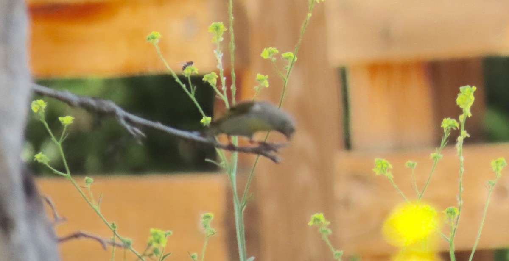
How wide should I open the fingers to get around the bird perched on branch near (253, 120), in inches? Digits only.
1.9
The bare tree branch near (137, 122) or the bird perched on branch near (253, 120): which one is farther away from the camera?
bare tree branch
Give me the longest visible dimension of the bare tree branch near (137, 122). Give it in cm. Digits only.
34.3
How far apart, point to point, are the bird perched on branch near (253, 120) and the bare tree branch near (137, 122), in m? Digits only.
0.233
